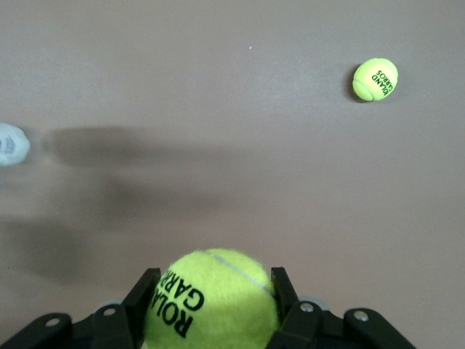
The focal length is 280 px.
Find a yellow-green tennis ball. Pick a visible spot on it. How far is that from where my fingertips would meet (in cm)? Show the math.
Where the fingertips would meet: pixel (215, 278), depth ≈ 16.4 cm
Yellow-green tennis ball: pixel (375, 78), depth ≈ 44.5 cm
Ahead = object depth - fingertip depth = 44.5 - 16.4 = 28.1 cm
Right of the fingertips ≈ 23.6 cm
Down from the fingertips ≈ -21.5 cm
Total distance = √(ahead² + right² + down²) = √(28.1² + 23.6² + (-21.5)²) = 42.5 cm
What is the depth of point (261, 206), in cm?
56.4
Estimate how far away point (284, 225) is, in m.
0.568
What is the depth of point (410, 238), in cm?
55.5
